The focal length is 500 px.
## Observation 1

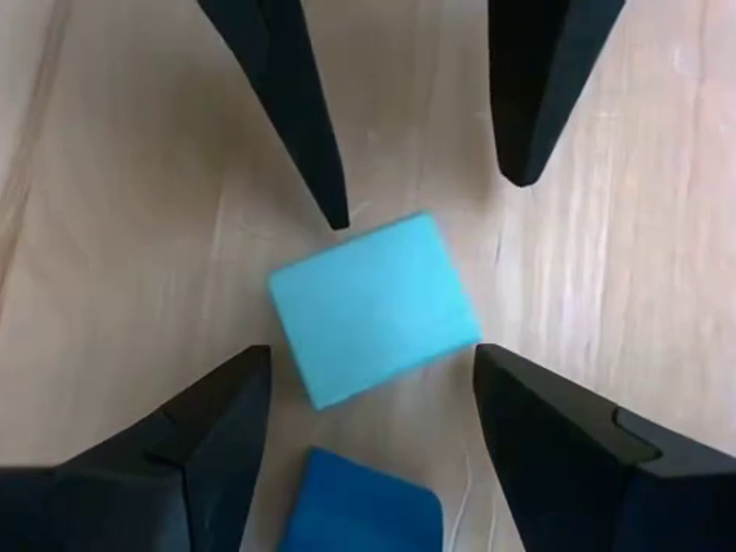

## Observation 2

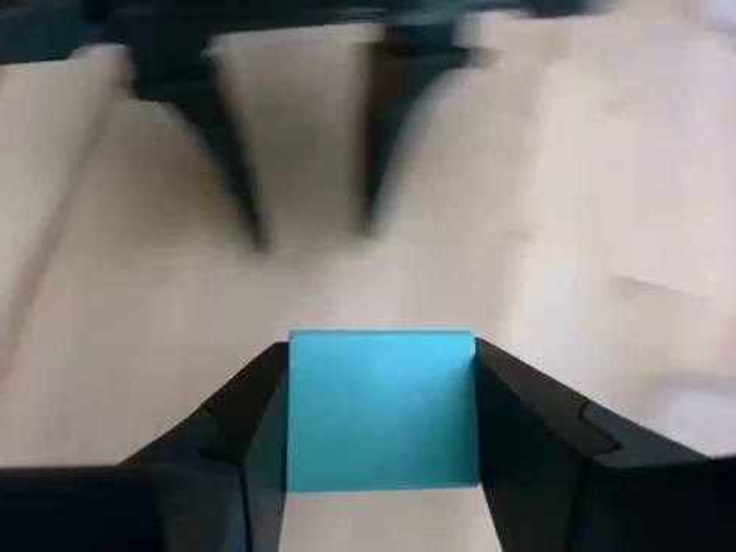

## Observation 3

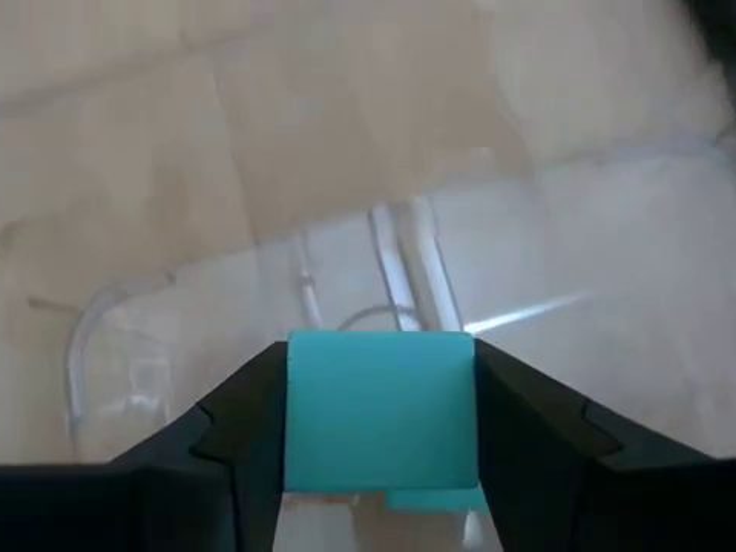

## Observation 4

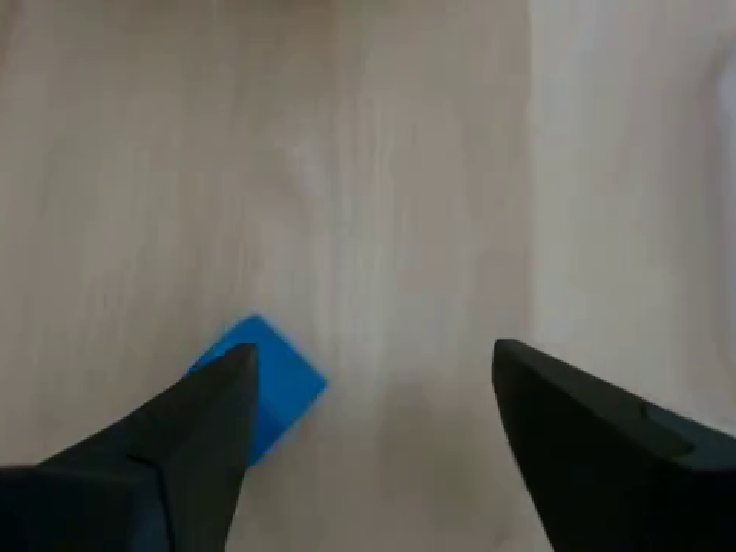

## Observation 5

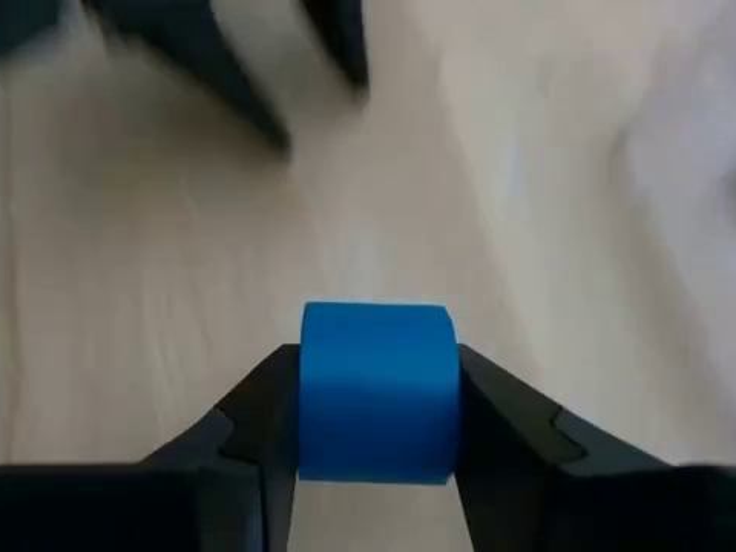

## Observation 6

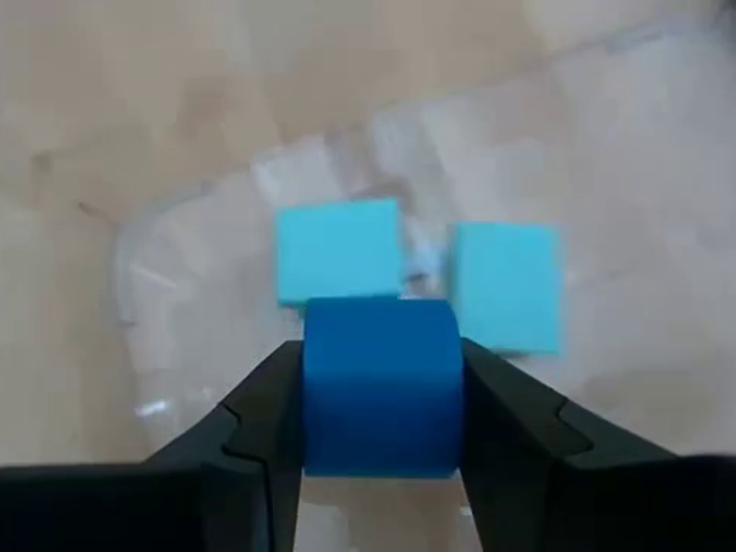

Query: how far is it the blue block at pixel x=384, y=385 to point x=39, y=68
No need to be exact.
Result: 19 centimetres.
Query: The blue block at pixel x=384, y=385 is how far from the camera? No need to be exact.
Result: 9 centimetres.
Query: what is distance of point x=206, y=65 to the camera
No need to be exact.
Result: 18 centimetres.
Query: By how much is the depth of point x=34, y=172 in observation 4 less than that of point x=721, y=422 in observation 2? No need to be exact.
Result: 6 centimetres.
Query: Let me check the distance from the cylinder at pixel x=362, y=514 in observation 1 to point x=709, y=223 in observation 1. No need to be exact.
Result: 11 centimetres.
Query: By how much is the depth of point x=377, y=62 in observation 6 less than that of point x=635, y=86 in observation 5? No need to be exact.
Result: 7 centimetres.
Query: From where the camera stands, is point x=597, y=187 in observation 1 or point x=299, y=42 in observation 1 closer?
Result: Point x=299, y=42 in observation 1.
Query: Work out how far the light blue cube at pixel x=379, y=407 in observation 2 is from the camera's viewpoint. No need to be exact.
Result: 9 centimetres.
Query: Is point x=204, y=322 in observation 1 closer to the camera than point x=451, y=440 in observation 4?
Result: Yes.
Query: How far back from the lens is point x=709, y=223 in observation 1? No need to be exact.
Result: 13 centimetres.
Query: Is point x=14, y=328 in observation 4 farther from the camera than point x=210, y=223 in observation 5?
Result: No.
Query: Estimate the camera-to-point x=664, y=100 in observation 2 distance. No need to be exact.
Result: 26 centimetres.
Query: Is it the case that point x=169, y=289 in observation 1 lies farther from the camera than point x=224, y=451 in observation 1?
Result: Yes.
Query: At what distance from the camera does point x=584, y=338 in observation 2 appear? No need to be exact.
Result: 22 centimetres.
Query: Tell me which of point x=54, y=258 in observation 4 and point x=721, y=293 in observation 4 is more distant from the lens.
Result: Point x=721, y=293 in observation 4.
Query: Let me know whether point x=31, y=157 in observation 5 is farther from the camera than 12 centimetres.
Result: Yes.
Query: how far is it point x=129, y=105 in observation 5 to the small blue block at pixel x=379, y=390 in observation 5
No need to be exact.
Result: 19 centimetres.
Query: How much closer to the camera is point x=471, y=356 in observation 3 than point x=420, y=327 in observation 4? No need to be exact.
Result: 6 centimetres.
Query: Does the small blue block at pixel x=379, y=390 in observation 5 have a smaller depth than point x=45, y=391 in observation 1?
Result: Yes.
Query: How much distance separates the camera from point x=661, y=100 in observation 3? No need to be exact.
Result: 17 centimetres.
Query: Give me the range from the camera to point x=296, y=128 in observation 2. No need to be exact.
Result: 22 centimetres.
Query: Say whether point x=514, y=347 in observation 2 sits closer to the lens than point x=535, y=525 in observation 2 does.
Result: No.
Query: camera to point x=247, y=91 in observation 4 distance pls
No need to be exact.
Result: 18 centimetres.
